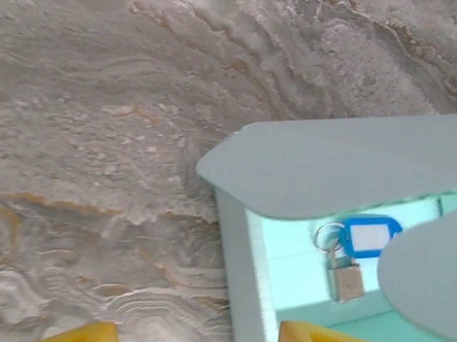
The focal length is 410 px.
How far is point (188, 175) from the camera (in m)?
0.202
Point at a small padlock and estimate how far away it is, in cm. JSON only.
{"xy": [346, 279], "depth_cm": 21.7}
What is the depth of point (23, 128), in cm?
18.1
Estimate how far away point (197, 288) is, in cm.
19.8
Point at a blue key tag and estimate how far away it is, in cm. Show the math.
Pixel: (366, 236)
Endpoints: (370, 216), (370, 257)
Apparent size = 257 - 216 = 41 px
True size ≈ 2.2 cm
Distance from the camera = focal length × true size / apparent size = 410 × 2.2 / 41 = 22.0 cm
